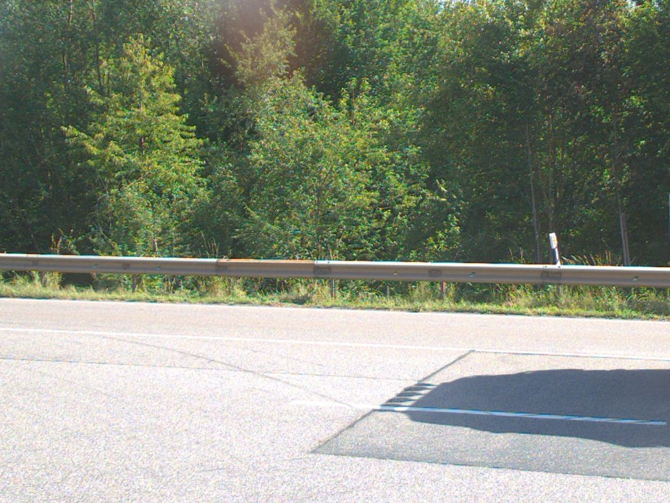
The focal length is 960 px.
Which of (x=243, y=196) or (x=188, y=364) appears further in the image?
(x=243, y=196)

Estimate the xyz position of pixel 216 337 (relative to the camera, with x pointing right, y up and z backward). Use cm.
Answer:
(-149, -103, -1243)

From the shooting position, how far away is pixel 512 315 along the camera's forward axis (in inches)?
580

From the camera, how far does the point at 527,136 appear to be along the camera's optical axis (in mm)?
20033

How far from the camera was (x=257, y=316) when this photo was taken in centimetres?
1501

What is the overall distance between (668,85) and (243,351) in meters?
11.0

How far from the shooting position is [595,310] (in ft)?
48.3

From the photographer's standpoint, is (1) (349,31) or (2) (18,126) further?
(2) (18,126)

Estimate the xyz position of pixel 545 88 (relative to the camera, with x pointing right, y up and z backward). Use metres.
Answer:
(4.35, 3.22, -19.44)

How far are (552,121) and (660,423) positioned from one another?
618 inches

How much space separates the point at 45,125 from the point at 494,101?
23978 millimetres

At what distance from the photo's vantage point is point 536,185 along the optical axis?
20734 mm

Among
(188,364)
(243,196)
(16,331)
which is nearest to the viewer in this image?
(188,364)

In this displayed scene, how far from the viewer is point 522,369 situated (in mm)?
9614

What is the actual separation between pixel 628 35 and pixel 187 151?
15.8 meters

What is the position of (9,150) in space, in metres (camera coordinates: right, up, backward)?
(-12.22, 3.65, -37.41)

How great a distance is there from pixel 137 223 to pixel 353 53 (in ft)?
44.5

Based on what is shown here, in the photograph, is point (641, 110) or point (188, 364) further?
point (641, 110)

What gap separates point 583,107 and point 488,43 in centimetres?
252

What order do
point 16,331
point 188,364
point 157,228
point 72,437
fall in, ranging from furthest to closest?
point 157,228 > point 16,331 > point 188,364 > point 72,437

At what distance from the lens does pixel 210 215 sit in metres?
26.5

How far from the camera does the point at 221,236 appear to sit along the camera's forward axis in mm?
26137

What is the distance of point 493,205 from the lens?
2089 cm
